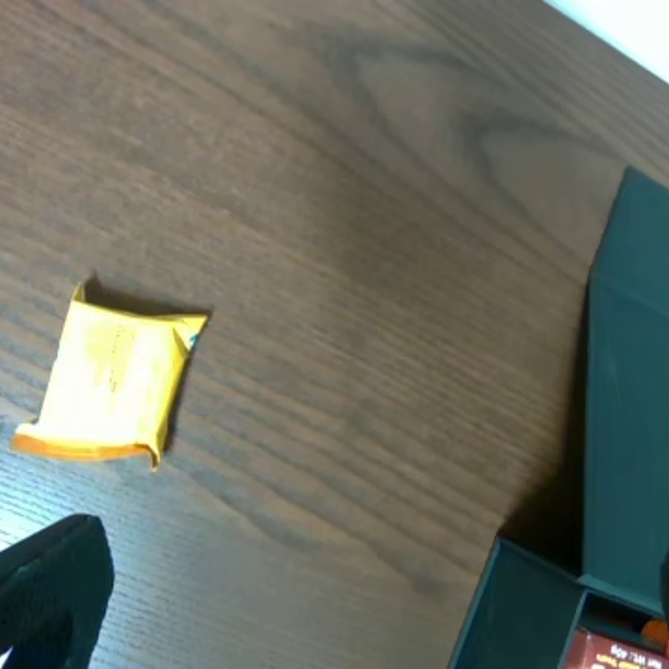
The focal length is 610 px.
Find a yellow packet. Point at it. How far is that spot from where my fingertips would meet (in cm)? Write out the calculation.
Where the fingertips would meet: pixel (375, 549), depth ~ 9.5 cm
Yellow packet: pixel (123, 350), depth ~ 27.1 cm
Forward = object depth - fingertip depth = 27.1 - 9.5 = 17.6 cm
Right of the fingertips ~ -11.5 cm
Down from the fingertips ~ -2.7 cm
Total distance = sqrt(forward**2 + right**2 + down**2) = sqrt(17.6**2 + (-11.5)**2 + (-2.7)**2) = 21.2 cm
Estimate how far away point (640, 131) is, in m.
0.386
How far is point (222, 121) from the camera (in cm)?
31.3
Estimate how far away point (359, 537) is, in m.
0.321
